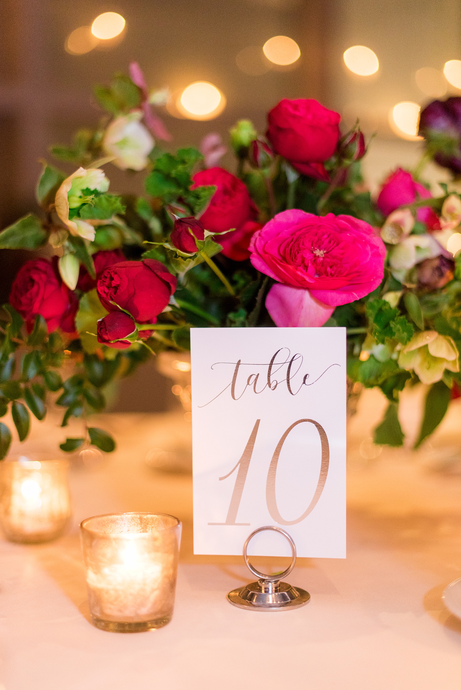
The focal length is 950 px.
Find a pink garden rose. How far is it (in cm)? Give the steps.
Position in the image: (316, 264)
Endpoints: (258, 270), (385, 250)
Apparent span = √((385 - 258)² + (270 - 250)²) = 129 px
Real span ≈ 8.2 cm
Distance from the camera = focal length · real span / apparent span = 950 · 8.2 / 129 = 60.4 cm
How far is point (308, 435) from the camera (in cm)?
61.7
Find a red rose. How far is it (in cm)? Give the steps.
Position in the image: (304, 134)
Endpoints: (283, 99), (328, 179)
Apparent span = √((328 - 283)² + (179 - 99)²) = 92 px
Real span ≈ 6.4 cm
Distance from the camera = focal length · real span / apparent span = 950 · 6.4 / 92 = 66.1 cm
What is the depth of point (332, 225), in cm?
61.1
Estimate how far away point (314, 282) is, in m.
0.597
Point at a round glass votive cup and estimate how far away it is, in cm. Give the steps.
Position in the image: (131, 569)
Endpoints: (130, 631), (132, 512)
Apparent span = √((132 - 130)² + (631 - 512)²) = 119 px
Real span ≈ 7.1 cm
Distance from the camera = focal length · real span / apparent span = 950 · 7.1 / 119 = 56.7 cm
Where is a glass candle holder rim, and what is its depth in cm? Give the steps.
Position in the image: (128, 534)
Endpoints: (80, 526), (181, 522)
Apparent span = √((181 - 80)² + (526 - 522)²) = 101 px
Real span ≈ 6.1 cm
Distance from the camera = focal length · real span / apparent span = 950 · 6.1 / 101 = 57.4 cm
